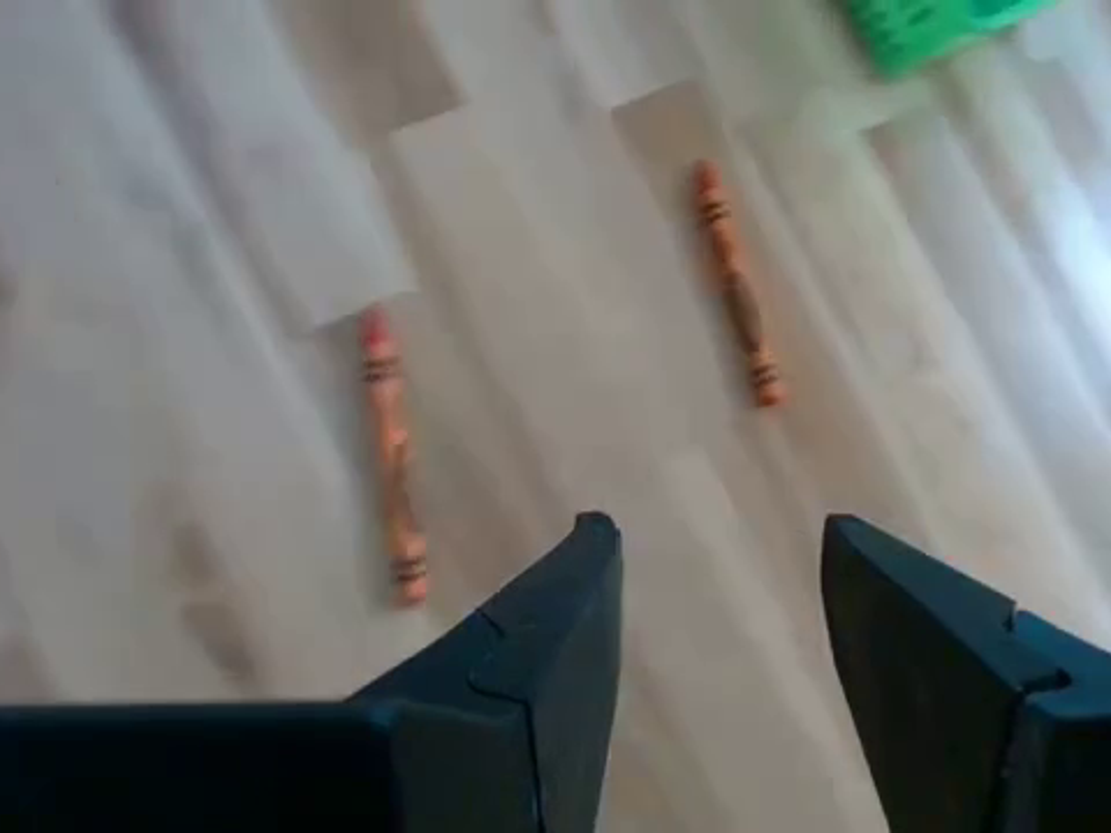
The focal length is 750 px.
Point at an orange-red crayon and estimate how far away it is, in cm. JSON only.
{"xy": [769, 385], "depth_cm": 26.8}
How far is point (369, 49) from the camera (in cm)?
24.7
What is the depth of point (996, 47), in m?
0.321
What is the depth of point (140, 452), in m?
0.213
